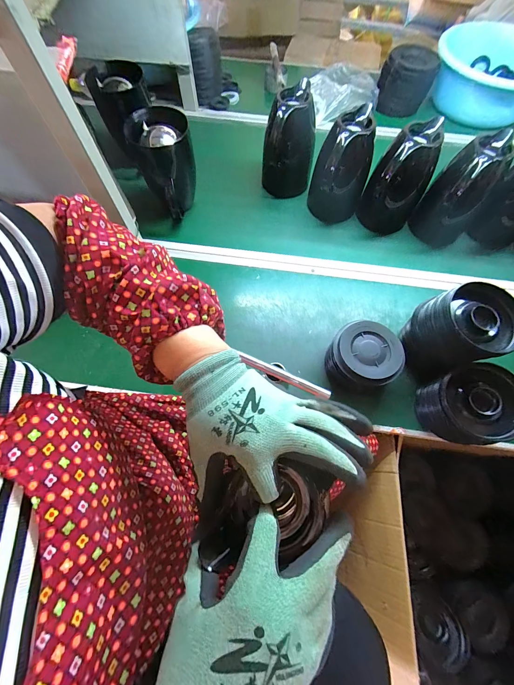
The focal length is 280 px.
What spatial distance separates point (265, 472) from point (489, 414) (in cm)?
43.1

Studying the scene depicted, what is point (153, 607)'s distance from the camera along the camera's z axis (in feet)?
0.96

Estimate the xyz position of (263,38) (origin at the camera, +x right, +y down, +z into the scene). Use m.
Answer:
(0.033, -1.468, 1.342)

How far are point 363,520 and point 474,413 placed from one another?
287 mm

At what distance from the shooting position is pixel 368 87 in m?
0.83

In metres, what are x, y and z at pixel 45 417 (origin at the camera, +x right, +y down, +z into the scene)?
(-0.165, 0.058, 0.216)

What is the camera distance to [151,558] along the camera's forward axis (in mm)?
285

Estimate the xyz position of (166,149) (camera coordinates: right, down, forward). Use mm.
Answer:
(-180, -383, 552)

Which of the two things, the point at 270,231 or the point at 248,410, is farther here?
the point at 270,231

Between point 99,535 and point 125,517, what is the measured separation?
0.126ft

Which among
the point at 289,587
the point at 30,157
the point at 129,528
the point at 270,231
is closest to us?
the point at 289,587

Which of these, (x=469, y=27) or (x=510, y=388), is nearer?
(x=510, y=388)

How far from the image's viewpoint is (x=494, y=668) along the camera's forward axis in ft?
1.89

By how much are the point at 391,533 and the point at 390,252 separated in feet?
1.96

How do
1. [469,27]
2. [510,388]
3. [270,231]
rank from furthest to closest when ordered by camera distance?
[469,27]
[270,231]
[510,388]

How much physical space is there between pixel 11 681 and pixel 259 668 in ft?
0.45

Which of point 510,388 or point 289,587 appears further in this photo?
point 510,388

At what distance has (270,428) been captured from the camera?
0.700 feet

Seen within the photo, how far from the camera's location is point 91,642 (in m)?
0.19

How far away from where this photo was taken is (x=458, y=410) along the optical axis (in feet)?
1.55

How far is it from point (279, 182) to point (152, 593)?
2.786ft

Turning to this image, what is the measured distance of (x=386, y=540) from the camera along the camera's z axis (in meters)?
0.49

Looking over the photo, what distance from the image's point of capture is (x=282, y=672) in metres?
0.16
